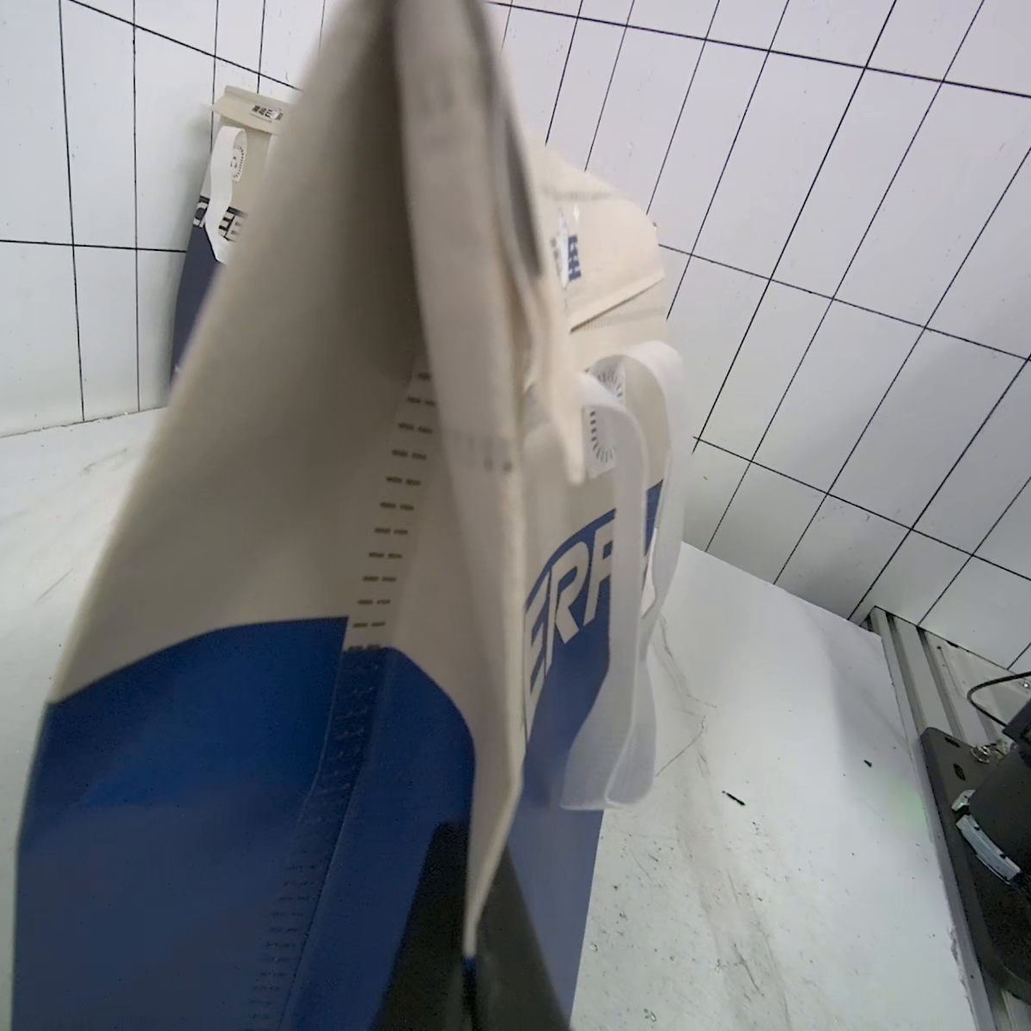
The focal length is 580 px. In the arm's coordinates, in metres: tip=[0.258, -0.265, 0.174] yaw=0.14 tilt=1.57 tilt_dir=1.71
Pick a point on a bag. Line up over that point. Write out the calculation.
Bag: pixel (274, 660)
Where the gripper would land: (450, 846)
Offset right in the image ~ -0.033 m
Offset up in the image ~ 0.008 m
Image right, in the arm's axes = (cos(yaw), sin(yaw)) = (cos(0.14), sin(0.14)) = (0.990, 0.140)
Image up, in the arm's axes = (-sin(yaw), cos(yaw)) = (-0.140, 0.990)
Move = offset right * image right + offset up * image up = -0.033 * (0.990, 0.140) + 0.008 * (-0.140, 0.990) = (-0.034, 0.003) m
New position = tip + move = (0.258, -0.265) + (-0.034, 0.003) = (0.224, -0.262) m
Distance to move = sqrt((-0.034)**2 + 0.003**2) = 0.034 m
Lined up already (within 0.02 m)? 0.034 >= 0.02, so no
